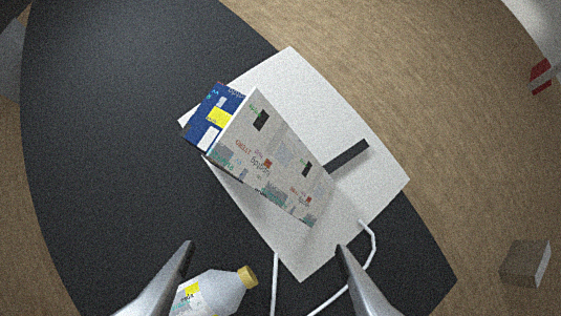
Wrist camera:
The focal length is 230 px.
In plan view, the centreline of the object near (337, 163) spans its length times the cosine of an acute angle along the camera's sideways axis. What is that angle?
32°
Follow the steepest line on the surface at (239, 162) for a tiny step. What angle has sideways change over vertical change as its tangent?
41°
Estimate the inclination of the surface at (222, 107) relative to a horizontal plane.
0°
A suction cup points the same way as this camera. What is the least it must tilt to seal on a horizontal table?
14°
